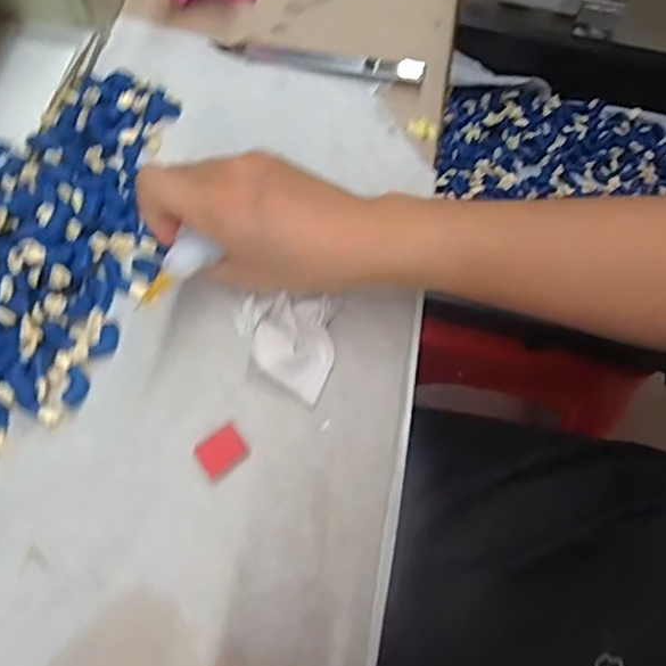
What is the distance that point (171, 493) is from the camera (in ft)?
1.053

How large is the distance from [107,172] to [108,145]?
17mm

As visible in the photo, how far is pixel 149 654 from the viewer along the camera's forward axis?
0.304 m

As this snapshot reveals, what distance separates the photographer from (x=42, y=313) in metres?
0.327

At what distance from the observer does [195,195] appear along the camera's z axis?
0.966 ft

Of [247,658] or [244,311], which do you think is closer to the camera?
[247,658]

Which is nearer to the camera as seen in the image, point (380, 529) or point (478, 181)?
point (380, 529)

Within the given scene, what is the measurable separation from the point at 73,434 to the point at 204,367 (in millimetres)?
70

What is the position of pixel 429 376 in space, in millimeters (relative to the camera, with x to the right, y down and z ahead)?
(106, 45, 744)

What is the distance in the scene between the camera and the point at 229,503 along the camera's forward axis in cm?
32.2

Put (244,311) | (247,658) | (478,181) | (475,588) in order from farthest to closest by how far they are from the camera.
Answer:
(478,181)
(475,588)
(244,311)
(247,658)

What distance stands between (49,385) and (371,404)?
0.161m

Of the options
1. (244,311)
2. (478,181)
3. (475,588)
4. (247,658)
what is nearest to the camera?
(247,658)

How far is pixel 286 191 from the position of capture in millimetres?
301

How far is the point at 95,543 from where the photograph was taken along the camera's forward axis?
31.4cm

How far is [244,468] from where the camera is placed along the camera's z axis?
327 mm

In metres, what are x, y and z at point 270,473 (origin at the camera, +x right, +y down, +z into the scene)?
(-0.031, 0.066, 0.327)

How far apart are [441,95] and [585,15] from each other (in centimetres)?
108.2

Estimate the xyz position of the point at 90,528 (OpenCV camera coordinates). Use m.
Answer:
(-0.112, 0.089, 0.315)

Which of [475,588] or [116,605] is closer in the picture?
[116,605]

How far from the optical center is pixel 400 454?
1.103ft

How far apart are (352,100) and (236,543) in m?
0.259

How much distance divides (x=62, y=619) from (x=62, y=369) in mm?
112
